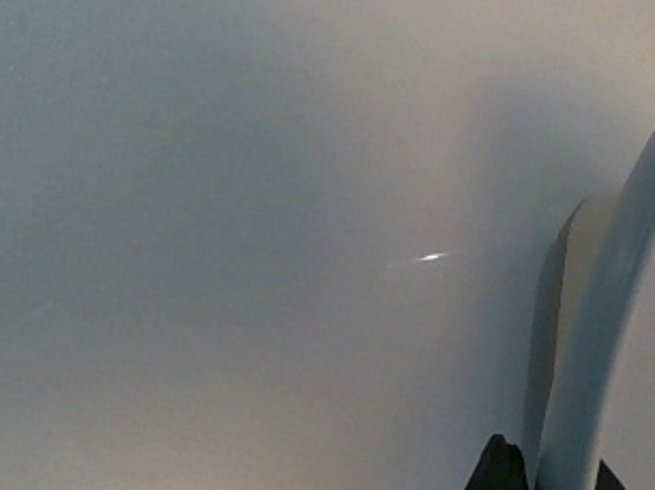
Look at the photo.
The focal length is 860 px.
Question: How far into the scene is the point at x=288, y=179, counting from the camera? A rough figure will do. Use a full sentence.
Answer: Along the camera's viewing axis, the point at x=288, y=179 is 43 cm out.

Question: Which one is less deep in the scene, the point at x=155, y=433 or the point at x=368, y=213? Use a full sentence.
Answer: From the camera's viewpoint, the closer of the point at x=155, y=433 and the point at x=368, y=213 is the point at x=155, y=433.

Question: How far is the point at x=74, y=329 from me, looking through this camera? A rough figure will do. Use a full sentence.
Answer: The depth of the point at x=74, y=329 is 37 cm.

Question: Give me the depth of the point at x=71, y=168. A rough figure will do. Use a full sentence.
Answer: Measured from the camera, the point at x=71, y=168 is 38 cm away.

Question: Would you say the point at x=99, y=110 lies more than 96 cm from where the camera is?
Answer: No

